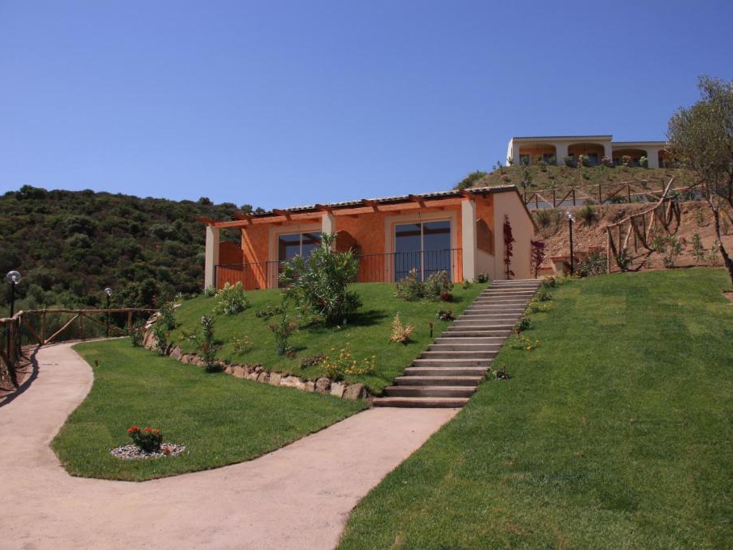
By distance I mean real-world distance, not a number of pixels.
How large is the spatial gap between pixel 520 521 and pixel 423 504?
2.99 ft

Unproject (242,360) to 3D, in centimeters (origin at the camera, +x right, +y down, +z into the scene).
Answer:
(-298, 205, 1417)

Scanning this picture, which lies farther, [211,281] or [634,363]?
[211,281]

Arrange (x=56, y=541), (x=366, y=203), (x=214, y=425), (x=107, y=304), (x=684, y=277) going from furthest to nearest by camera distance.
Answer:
(x=107, y=304)
(x=366, y=203)
(x=684, y=277)
(x=214, y=425)
(x=56, y=541)

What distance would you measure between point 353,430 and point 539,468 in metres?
3.20

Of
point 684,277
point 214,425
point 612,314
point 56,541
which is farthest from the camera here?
point 684,277

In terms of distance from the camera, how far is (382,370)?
1181 centimetres

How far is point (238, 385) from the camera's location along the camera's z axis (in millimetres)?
12276

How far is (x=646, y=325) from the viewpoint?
12080 millimetres

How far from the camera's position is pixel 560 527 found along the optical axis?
483cm

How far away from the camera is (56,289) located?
3672 centimetres

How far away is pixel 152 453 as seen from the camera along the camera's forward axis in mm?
7281

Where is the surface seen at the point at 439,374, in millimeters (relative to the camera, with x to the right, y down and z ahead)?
(1450, 1965, 11510)

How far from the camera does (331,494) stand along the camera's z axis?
589 cm

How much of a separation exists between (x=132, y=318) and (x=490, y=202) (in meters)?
21.2

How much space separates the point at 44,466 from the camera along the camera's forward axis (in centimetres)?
679

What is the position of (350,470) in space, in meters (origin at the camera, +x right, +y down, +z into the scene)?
(-0.18, 2.23, 6.69)

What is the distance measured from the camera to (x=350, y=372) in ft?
38.4

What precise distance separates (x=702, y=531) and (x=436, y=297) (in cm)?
1224

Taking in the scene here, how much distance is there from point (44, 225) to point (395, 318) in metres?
42.8

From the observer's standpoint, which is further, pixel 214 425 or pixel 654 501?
pixel 214 425

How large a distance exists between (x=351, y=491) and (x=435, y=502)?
952 millimetres

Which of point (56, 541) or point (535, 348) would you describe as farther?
point (535, 348)
